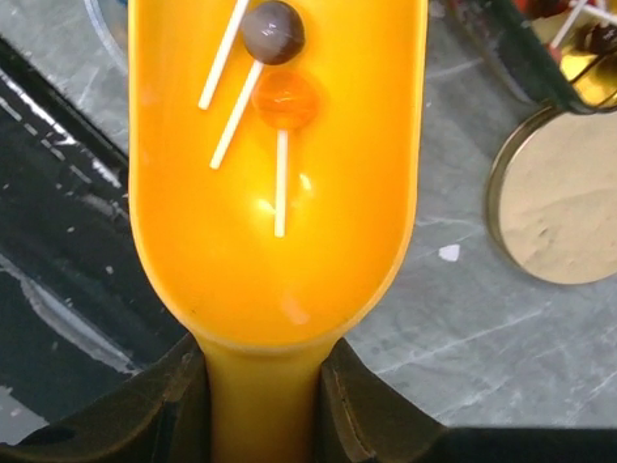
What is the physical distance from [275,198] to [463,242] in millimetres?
171

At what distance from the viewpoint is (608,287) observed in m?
0.283

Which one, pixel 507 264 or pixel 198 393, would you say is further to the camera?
pixel 507 264

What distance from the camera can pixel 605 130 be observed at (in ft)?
0.819

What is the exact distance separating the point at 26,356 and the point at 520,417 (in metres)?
0.252

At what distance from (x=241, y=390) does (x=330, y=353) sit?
0.063 ft

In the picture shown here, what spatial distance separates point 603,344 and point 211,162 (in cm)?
25.6

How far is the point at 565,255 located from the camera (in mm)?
264

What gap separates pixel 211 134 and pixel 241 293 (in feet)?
0.108

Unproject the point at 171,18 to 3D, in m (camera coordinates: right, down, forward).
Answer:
(-0.027, -0.041, 0.111)

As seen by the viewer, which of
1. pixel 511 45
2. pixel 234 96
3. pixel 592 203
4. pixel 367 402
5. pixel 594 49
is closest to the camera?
pixel 367 402

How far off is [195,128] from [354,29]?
3.7cm

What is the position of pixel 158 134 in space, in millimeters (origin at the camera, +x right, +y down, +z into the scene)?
(-30, -20, 115)

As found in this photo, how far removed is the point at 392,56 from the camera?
0.112 m

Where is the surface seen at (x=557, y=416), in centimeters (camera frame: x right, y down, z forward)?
(13.3, 9.9, 30.3)

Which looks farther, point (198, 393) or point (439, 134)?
point (439, 134)

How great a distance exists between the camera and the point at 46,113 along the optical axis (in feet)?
0.767

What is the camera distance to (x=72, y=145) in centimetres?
23.8

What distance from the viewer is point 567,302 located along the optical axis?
0.930 ft

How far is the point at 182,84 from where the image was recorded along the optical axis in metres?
0.114

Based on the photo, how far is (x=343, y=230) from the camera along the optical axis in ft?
0.376

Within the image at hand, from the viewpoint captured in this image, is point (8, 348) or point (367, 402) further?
point (8, 348)

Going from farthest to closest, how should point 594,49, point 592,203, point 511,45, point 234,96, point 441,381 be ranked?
1. point 441,381
2. point 592,203
3. point 594,49
4. point 511,45
5. point 234,96
